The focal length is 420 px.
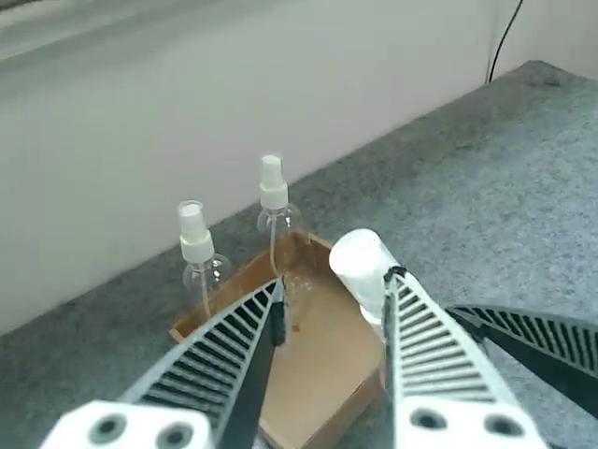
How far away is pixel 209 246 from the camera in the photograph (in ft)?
1.009

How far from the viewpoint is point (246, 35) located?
0.425m

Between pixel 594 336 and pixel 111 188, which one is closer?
pixel 594 336

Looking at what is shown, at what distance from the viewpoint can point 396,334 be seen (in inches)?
4.18

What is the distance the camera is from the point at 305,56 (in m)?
0.471

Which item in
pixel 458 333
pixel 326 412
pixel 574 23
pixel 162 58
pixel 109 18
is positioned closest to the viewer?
pixel 458 333

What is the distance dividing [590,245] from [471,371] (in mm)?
376

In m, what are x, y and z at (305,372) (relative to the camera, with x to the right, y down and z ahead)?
(0.005, 0.121, 0.342)

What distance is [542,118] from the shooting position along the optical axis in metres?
0.554

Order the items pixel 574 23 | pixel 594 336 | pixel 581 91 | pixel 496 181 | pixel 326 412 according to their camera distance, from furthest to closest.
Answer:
1. pixel 574 23
2. pixel 581 91
3. pixel 496 181
4. pixel 326 412
5. pixel 594 336

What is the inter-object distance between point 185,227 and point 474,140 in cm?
40.8

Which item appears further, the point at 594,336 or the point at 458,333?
the point at 594,336

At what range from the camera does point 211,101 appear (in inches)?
17.30

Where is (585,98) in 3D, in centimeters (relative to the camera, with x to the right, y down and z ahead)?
(38.9, -16.9, 57.2)

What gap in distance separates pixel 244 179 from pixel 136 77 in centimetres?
16.4

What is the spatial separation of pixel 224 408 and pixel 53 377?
379 millimetres

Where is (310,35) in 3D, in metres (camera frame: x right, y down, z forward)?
(0.013, -0.205, 0.462)

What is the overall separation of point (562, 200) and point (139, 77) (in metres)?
0.435

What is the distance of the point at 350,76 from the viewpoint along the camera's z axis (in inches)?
20.32

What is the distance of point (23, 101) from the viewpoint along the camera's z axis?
1.163 ft

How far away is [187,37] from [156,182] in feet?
0.487

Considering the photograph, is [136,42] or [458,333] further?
[136,42]

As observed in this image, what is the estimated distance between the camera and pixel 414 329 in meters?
0.105
